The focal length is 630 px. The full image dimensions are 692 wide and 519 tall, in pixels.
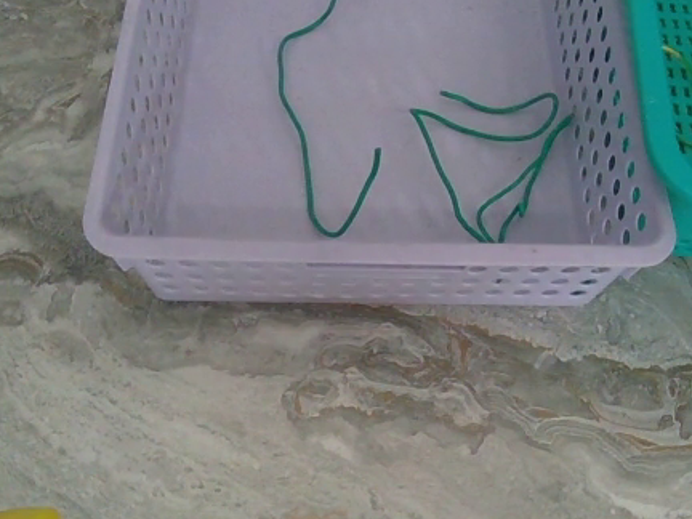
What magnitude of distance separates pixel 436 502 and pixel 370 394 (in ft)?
0.203

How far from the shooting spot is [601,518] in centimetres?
29.0

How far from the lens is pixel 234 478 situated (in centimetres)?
29.8

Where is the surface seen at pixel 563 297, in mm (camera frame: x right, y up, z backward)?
(114, -20, -325)

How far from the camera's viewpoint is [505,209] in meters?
0.367

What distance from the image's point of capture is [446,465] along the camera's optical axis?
0.302m

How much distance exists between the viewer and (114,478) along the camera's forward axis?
0.297m

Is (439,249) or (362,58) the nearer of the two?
(439,249)

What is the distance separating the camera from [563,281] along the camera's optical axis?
0.305m

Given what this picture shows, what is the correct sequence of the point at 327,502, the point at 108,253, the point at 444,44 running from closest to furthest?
1. the point at 108,253
2. the point at 327,502
3. the point at 444,44

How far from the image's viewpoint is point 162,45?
359mm

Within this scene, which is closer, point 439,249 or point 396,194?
point 439,249

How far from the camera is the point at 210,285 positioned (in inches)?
12.36

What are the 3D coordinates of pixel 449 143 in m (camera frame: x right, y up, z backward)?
(0.063, 0.070, -0.388)

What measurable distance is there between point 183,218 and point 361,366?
0.131 m

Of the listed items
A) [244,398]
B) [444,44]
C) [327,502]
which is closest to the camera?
[327,502]

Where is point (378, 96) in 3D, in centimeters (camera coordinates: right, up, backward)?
(2.1, 10.1, -40.3)

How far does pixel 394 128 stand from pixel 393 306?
0.117 metres

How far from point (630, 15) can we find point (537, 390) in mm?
193

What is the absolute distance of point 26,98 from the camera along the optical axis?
0.401 m

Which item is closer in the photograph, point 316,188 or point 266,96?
point 316,188

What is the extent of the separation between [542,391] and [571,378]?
0.058ft

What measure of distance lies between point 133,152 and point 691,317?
0.307 m
